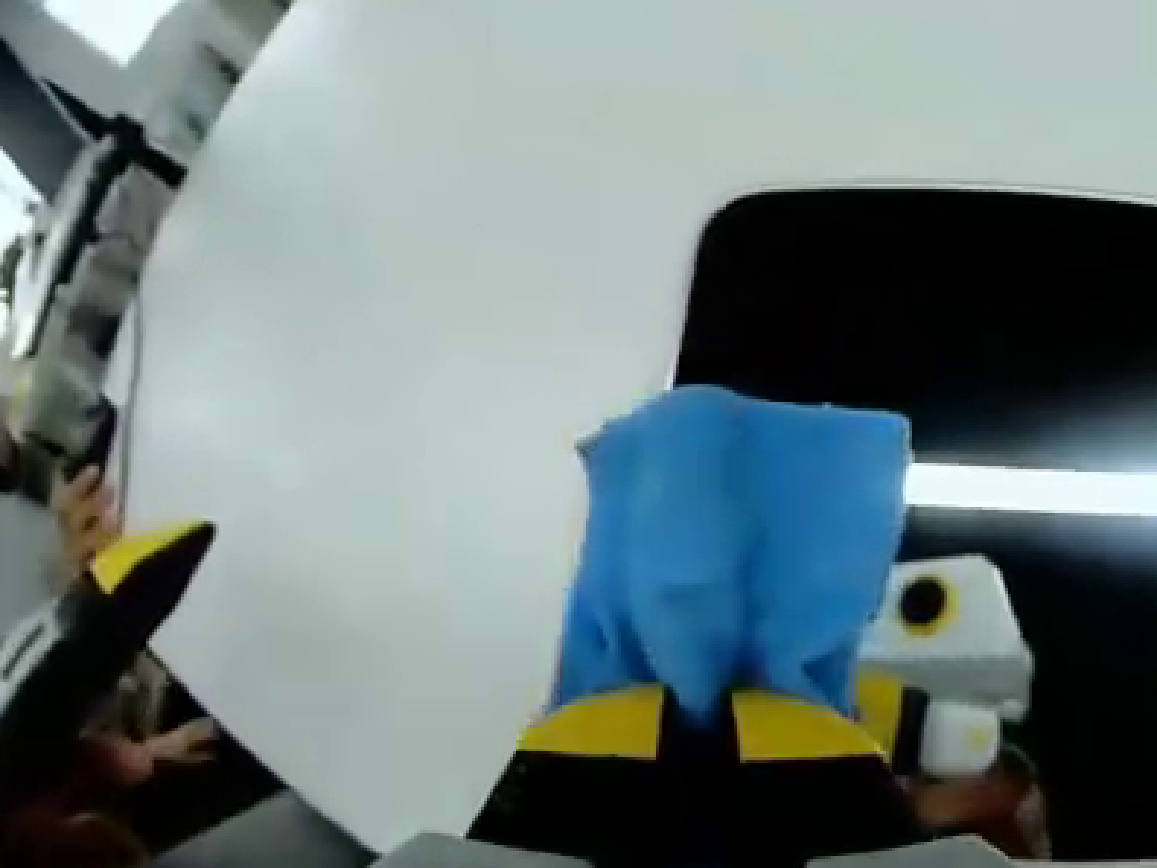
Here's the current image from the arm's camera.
<question>Turning the photo upside down by flipping it top to bottom, on which side would the bright strip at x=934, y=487 appear, left or right?
A: left B: right</question>
<answer>B</answer>
<question>If a spotlight crossed the photo starting at the right edge, would it light the bright strip before or after lighting the centre?
A: before B: after</question>
<answer>A</answer>
